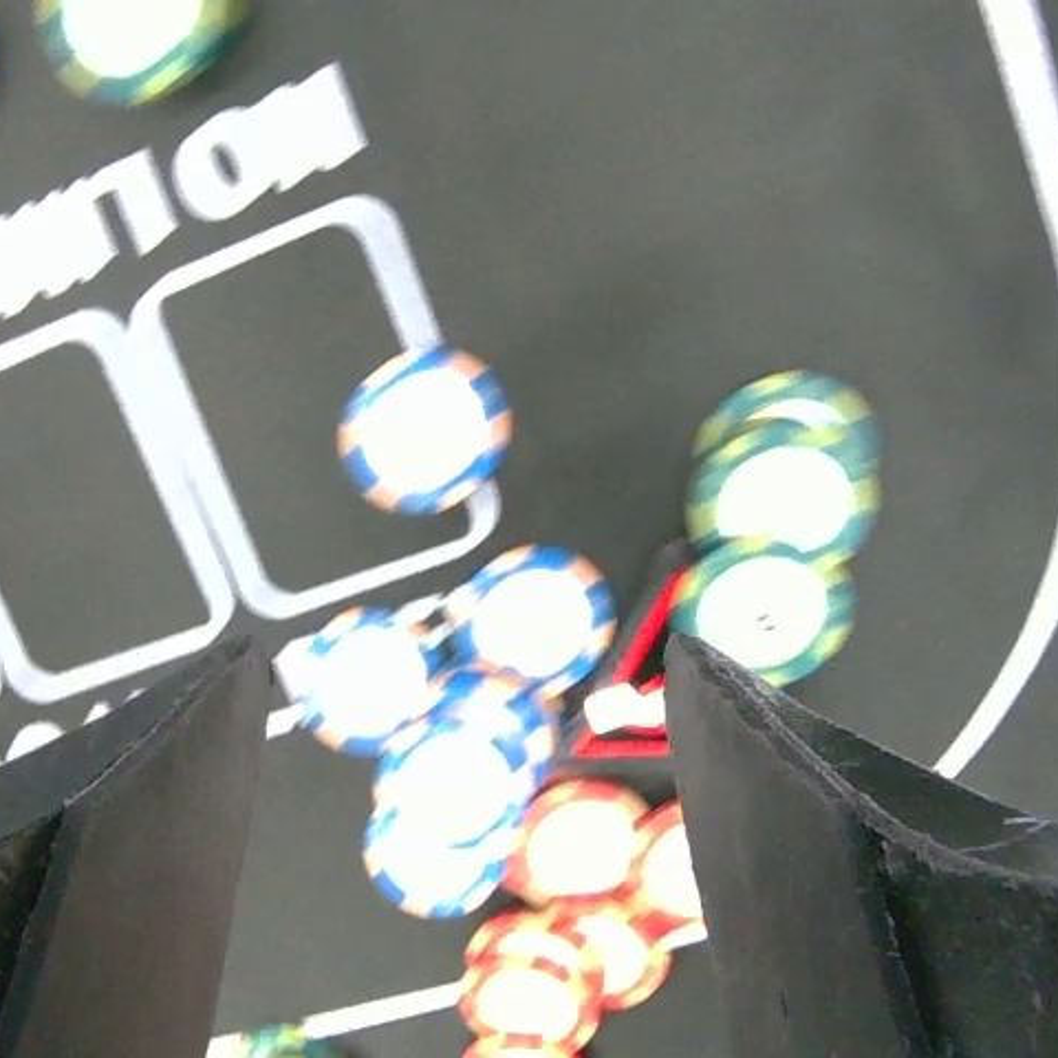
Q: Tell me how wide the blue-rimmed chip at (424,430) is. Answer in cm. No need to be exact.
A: About 5 cm.
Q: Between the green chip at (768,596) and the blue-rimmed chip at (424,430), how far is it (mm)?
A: About 95 mm.
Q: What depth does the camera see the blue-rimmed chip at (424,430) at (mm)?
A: About 247 mm.
